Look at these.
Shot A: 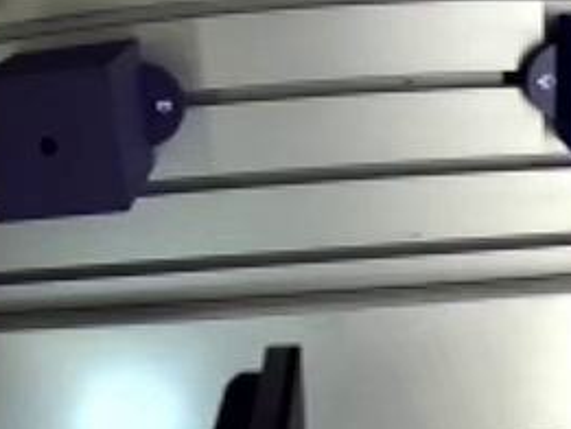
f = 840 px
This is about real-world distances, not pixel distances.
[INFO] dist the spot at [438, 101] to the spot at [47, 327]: 0.271 metres
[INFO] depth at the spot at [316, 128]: 0.466 metres
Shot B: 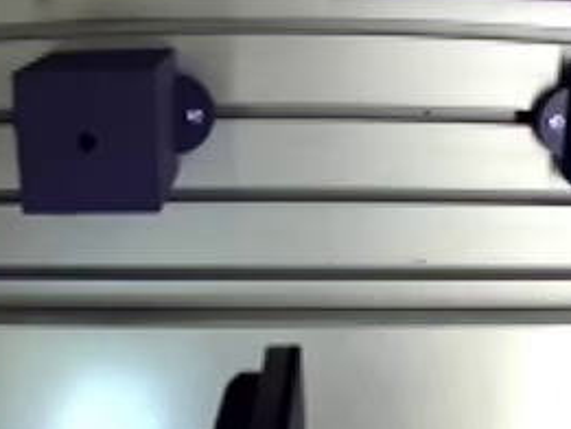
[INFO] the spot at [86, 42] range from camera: 0.467 metres
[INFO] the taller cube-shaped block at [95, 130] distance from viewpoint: 0.412 metres
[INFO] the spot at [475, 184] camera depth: 0.495 metres
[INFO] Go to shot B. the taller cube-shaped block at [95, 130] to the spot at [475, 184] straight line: 0.226 metres
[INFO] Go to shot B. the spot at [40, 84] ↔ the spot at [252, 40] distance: 0.126 metres
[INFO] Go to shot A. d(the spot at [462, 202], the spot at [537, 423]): 0.163 metres
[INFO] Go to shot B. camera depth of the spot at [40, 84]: 0.404 metres
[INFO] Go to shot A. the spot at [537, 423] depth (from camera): 0.524 metres
